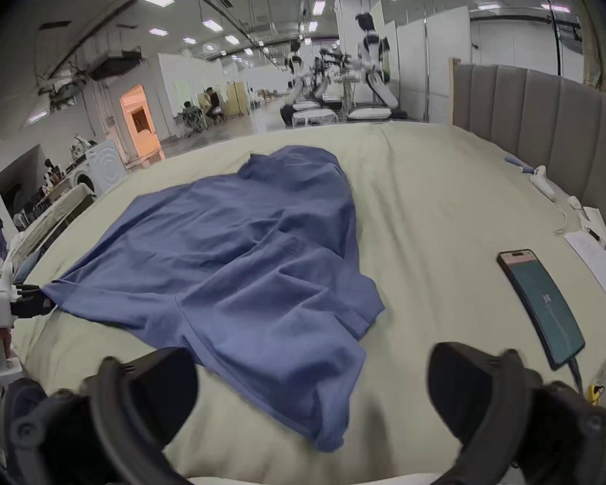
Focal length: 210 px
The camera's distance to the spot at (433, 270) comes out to 21 centimetres.
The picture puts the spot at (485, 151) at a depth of 50 centimetres.
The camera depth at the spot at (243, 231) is 28 centimetres.
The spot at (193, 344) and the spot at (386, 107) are 280 centimetres apart.
